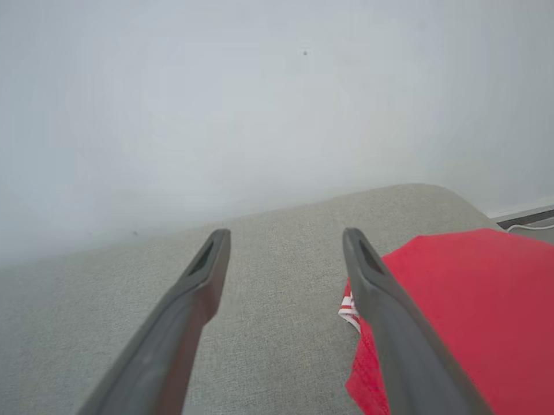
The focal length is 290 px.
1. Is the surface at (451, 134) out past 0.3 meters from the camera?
Yes.
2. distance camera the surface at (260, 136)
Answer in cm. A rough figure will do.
Roughly 53 centimeters.
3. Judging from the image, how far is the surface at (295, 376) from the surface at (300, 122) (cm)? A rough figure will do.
Roughly 41 centimeters.
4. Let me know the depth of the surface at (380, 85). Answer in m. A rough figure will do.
Roughly 0.50 meters.
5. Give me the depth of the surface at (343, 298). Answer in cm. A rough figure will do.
Roughly 29 centimeters.
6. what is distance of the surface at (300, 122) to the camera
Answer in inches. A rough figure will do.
Roughly 21 inches.
